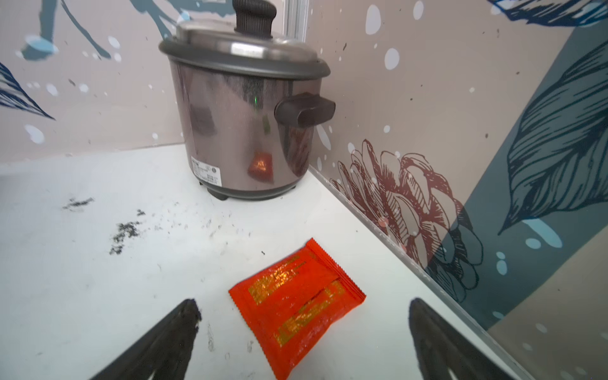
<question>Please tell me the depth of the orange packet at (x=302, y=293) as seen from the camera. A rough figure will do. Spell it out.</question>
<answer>two hundred three millimetres</answer>
